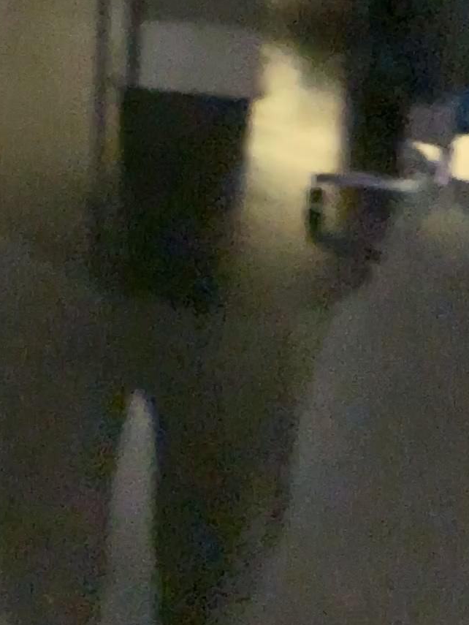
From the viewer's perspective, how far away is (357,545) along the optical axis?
83.6 inches

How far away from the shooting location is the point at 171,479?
6.42 ft

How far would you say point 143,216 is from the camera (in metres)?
1.01

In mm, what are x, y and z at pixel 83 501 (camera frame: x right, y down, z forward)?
(-180, 223, 1435)

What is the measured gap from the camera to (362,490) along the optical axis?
2.25 meters

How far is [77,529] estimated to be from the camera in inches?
70.9

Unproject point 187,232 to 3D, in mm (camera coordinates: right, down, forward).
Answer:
(-39, -66, 992)

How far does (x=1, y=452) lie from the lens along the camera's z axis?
2208mm

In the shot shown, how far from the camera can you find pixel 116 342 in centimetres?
108

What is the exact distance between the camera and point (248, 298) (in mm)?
1016

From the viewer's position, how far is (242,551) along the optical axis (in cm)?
118
